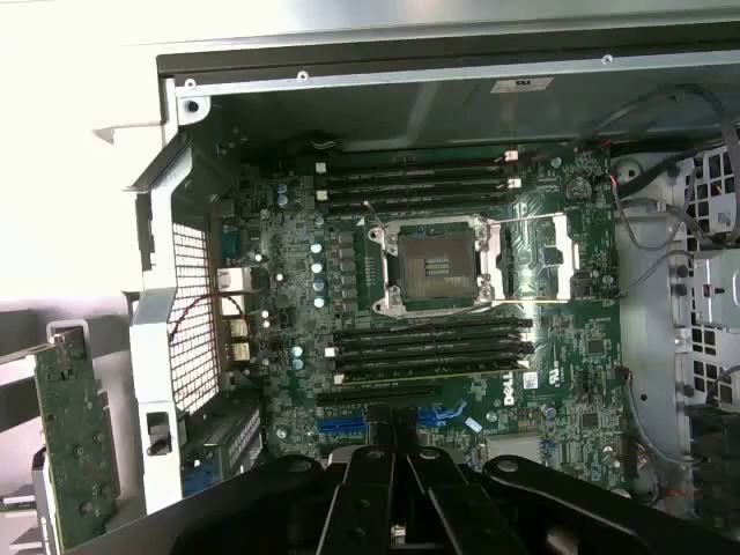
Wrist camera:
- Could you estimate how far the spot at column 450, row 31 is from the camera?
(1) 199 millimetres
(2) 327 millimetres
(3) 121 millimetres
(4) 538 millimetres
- (1)
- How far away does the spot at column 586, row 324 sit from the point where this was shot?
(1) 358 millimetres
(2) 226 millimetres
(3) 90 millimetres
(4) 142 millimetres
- (1)
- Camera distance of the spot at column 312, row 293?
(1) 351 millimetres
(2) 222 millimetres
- (1)
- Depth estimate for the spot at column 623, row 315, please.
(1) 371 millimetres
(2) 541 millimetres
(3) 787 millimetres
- (1)
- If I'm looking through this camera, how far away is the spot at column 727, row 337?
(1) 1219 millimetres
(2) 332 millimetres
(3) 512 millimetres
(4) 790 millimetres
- (2)
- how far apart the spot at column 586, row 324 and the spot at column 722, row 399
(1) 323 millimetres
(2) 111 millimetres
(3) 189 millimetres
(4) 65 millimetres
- (2)
